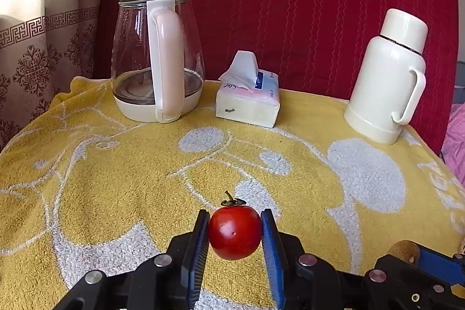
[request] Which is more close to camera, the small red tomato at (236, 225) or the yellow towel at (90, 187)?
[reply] the small red tomato
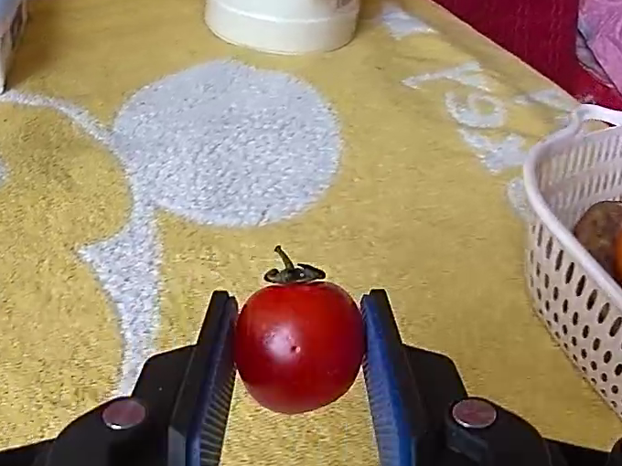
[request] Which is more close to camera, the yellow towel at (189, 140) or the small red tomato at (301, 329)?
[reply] the small red tomato
